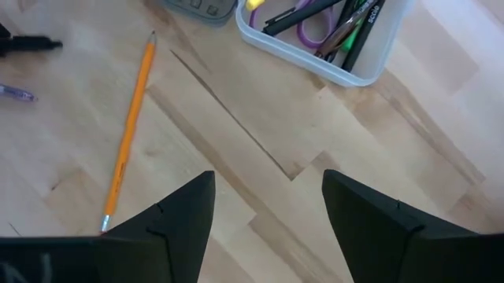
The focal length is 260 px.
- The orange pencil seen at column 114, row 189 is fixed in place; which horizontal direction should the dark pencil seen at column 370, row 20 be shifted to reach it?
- left
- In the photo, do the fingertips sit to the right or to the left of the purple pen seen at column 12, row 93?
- right
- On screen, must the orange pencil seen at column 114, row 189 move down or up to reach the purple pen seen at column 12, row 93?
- up
